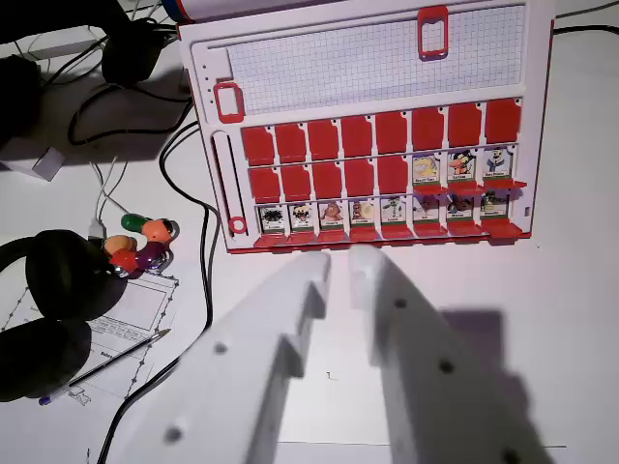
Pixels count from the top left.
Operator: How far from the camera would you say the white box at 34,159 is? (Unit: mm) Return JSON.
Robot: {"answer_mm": 444}
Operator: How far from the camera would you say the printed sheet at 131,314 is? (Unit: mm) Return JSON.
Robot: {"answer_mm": 359}
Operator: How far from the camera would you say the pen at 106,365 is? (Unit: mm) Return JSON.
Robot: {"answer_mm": 340}
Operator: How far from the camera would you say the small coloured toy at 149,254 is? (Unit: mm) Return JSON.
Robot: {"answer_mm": 366}
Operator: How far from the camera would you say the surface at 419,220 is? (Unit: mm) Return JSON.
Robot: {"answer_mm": 335}
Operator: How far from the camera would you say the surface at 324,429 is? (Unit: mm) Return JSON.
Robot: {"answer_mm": 288}
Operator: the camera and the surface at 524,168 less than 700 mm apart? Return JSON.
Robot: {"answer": true}
